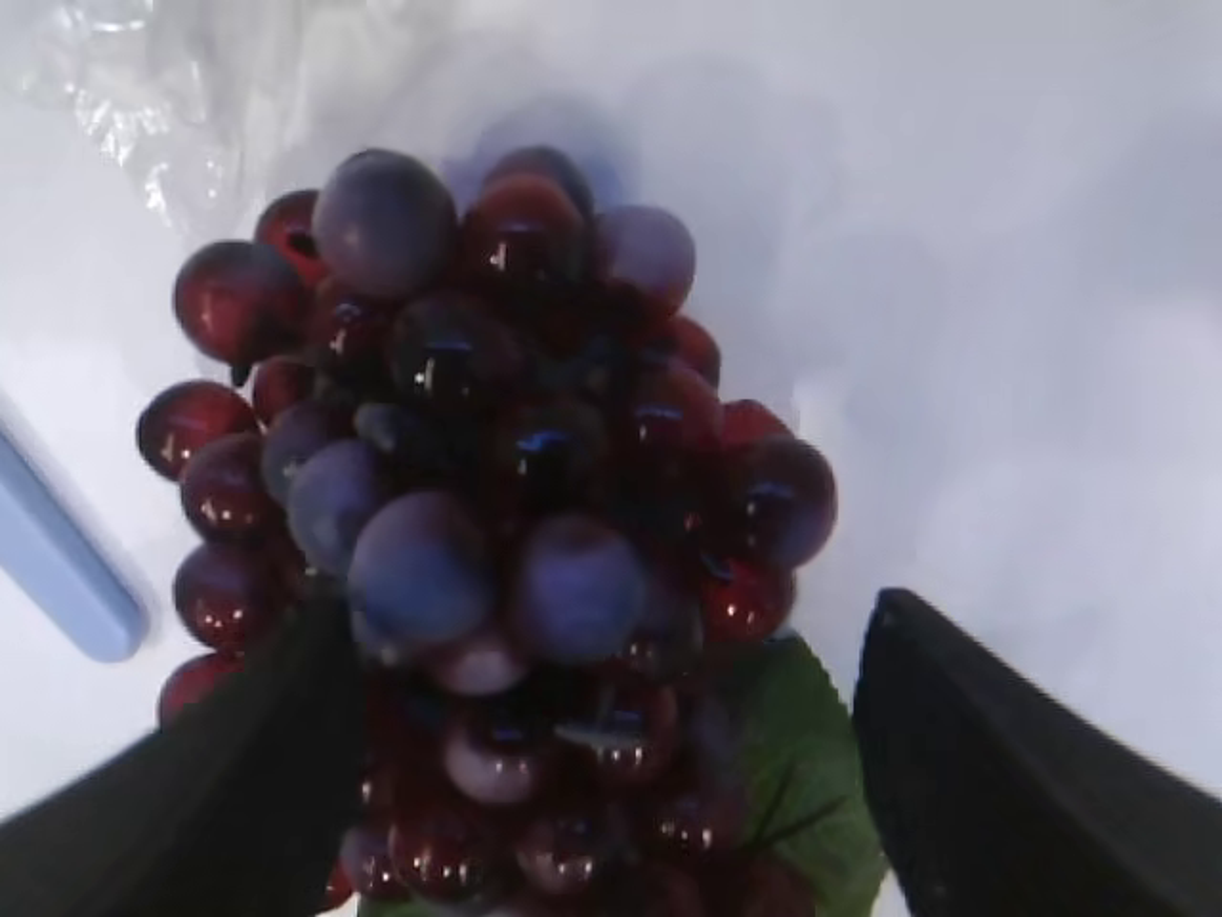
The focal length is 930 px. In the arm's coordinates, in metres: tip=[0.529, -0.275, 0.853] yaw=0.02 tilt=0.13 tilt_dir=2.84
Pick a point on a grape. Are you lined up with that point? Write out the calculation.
Grape: at (384, 211)
Where the gripper would land: (606, 619)
Gap right in the image ≈ -0.032 m
Gap up in the image ≈ 0.049 m
Image right, in the arm's axes = (cos(yaw), sin(yaw)) = (cos(0.02), sin(0.02)) = (1.000, 0.020)
Image up, in the arm's axes = (-sin(yaw), cos(yaw)) = (-0.020, 1.000)
Move = gap right * image right + gap up * image up = -0.032 * (1.000, 0.020) + 0.049 * (-0.020, 1.000) = (-0.033, 0.048) m
Goal = tip + move = (0.529, -0.275) + (-0.033, 0.048) = (0.496, -0.227) m
Distance to move = sqrt((-0.033)^2 + 0.048^2) = 0.058 m
Lined up (within 0.02 m)? 0.058 >= 0.02, so no
